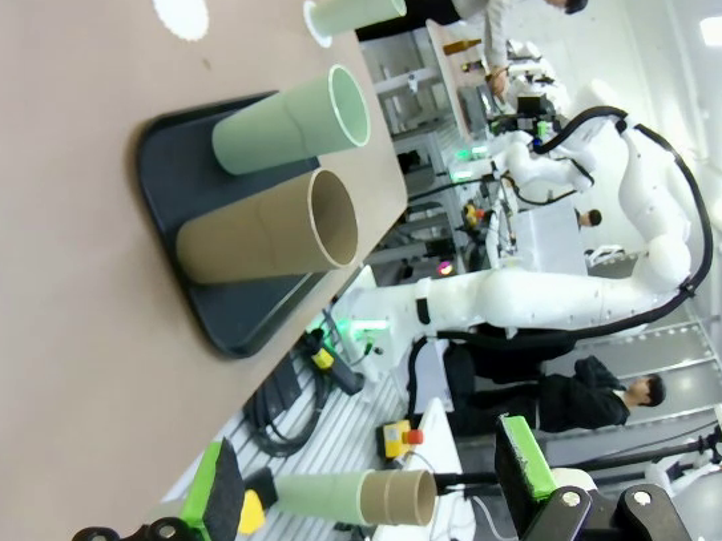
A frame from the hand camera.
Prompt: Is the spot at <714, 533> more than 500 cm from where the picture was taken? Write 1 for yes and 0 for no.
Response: 0

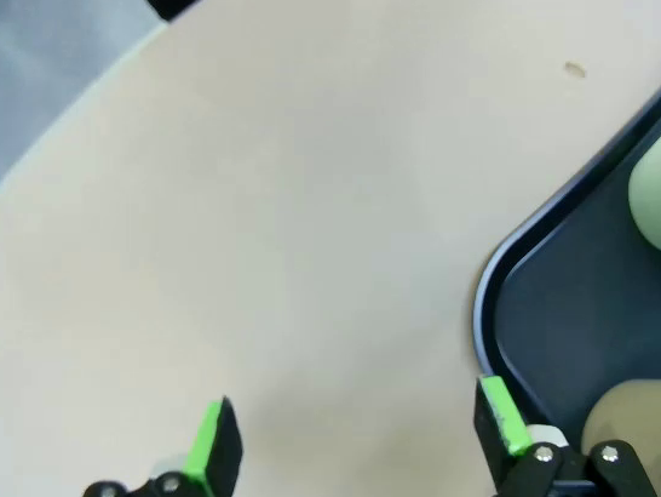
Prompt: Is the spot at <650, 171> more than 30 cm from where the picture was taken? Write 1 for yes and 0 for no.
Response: 0

